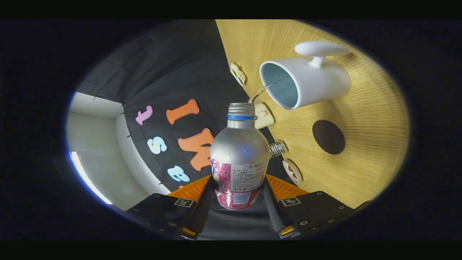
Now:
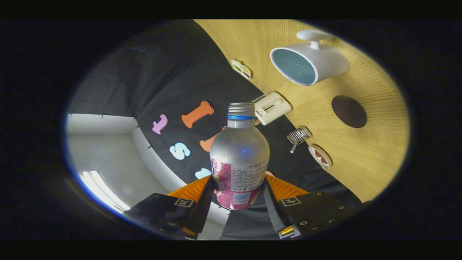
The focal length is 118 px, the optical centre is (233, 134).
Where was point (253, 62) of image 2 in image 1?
[250, 69]
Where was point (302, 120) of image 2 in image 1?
[281, 135]
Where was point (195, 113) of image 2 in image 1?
[180, 110]
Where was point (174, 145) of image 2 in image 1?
[152, 138]
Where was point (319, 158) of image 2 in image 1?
[291, 172]
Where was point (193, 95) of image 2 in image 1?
[183, 91]
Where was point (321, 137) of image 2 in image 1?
[296, 154]
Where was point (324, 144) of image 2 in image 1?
[297, 161]
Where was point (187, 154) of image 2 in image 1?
[164, 149]
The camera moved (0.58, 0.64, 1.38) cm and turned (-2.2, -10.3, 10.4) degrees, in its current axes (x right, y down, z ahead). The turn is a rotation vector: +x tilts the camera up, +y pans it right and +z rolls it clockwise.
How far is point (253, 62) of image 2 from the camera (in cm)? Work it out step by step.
In image 1: (250, 69)
Lens distortion: too large to triangulate
Depth ≈ 37.3 cm
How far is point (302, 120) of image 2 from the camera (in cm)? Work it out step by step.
In image 1: (281, 135)
Lens distortion: too large to triangulate
Depth ≈ 43.1 cm
